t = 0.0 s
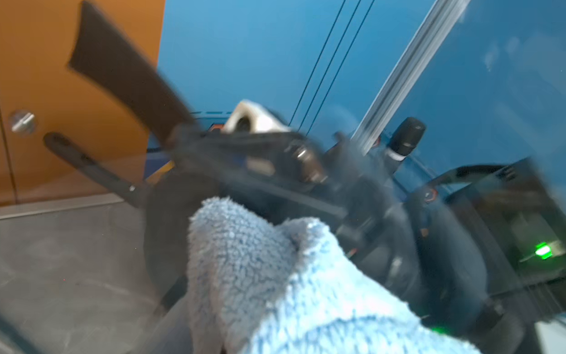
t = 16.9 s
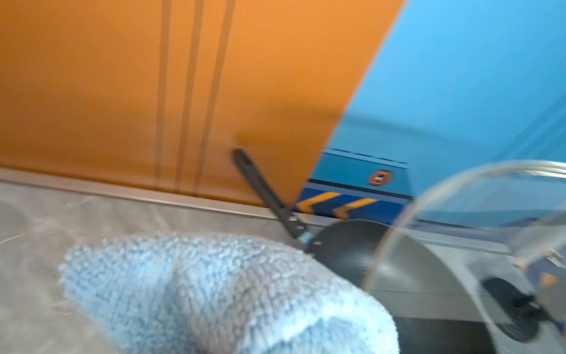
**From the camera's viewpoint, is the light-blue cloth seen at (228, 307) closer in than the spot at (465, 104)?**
Yes

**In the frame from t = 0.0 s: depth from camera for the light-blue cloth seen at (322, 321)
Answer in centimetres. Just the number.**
7.0

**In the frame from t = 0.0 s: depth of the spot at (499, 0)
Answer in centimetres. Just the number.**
63.9

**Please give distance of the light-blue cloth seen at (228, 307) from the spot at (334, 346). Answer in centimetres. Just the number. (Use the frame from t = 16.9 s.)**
2.7

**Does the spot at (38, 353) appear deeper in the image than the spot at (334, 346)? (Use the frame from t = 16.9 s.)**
Yes

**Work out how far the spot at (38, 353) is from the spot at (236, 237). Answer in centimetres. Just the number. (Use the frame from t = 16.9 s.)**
42.4

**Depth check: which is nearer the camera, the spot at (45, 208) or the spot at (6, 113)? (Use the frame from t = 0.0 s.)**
spot at (6, 113)

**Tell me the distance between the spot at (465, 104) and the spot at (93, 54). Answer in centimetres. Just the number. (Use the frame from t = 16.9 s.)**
54.3

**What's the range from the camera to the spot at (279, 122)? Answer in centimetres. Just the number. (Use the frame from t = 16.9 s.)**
48.4

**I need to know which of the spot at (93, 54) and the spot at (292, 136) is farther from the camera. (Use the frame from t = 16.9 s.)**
spot at (292, 136)

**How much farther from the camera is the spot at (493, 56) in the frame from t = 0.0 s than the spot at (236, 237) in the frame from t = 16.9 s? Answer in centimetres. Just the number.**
56.3

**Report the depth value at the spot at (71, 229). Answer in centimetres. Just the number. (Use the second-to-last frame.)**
45.7

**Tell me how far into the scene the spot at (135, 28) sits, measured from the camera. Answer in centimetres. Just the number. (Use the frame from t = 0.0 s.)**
40.0

